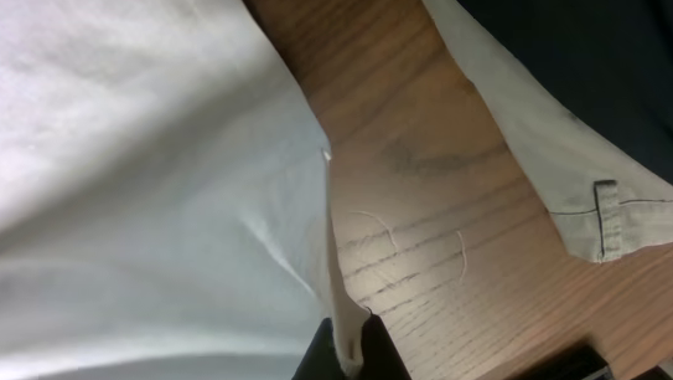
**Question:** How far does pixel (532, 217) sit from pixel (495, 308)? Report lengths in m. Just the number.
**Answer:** 0.064

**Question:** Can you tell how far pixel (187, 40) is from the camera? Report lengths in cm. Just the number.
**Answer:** 17.3

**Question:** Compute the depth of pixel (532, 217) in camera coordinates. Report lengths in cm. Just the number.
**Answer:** 23.0

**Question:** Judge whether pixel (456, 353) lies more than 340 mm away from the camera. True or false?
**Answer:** false

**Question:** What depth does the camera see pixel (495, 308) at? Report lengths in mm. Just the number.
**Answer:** 251

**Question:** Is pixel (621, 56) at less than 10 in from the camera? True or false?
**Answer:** true

